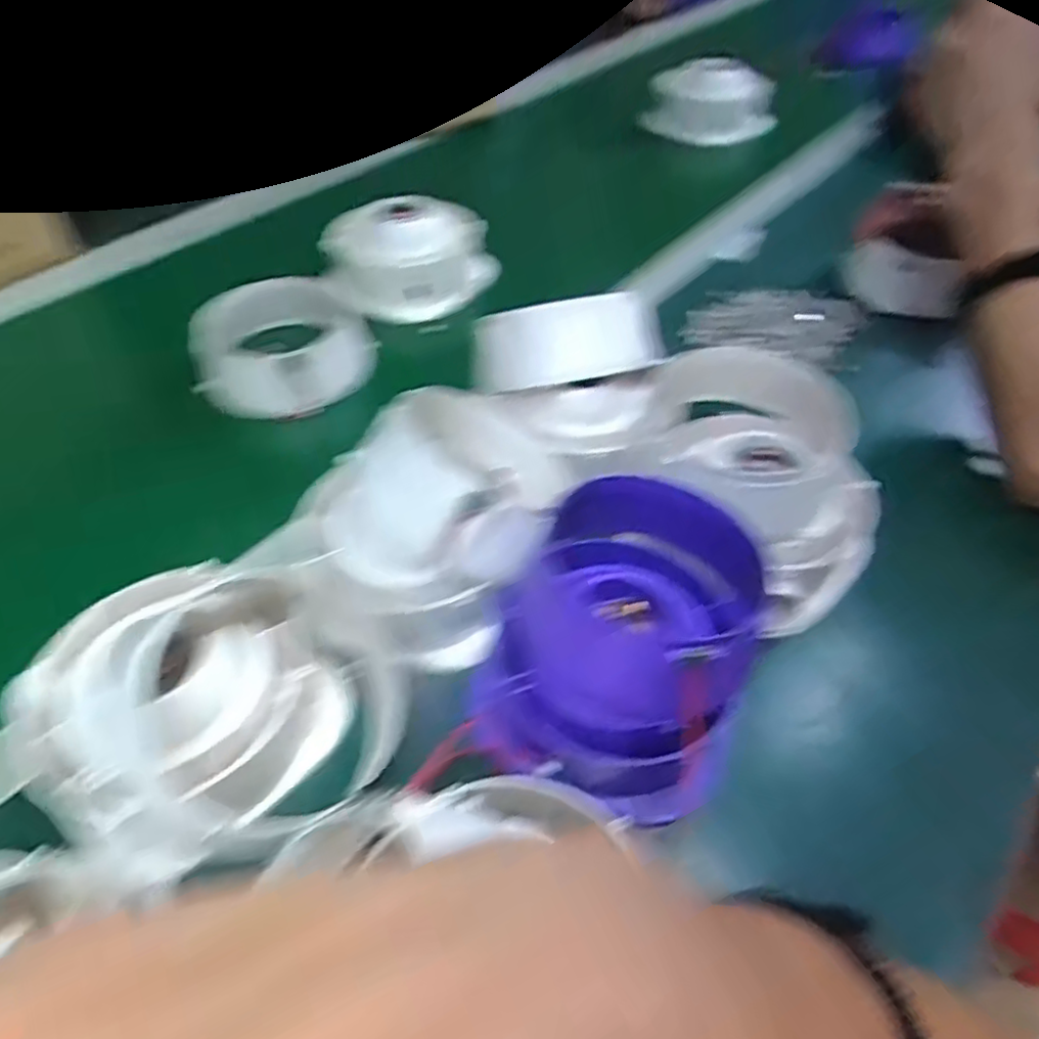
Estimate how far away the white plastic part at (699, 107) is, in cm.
90.1
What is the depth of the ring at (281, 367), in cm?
58.1
